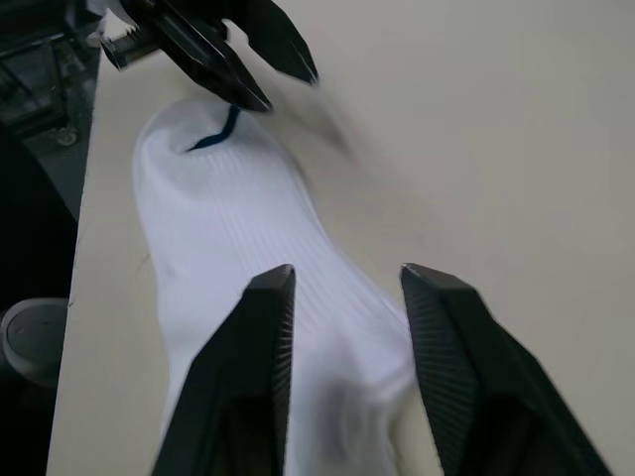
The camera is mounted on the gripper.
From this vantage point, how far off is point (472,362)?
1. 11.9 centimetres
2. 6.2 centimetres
2.
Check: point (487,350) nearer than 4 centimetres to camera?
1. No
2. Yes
1.
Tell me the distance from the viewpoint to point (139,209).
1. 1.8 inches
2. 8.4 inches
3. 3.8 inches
2.
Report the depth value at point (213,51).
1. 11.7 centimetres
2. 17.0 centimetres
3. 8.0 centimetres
2.
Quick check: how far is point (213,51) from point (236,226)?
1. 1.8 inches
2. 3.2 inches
2.
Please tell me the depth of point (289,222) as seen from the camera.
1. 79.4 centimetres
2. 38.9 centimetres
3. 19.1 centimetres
3.
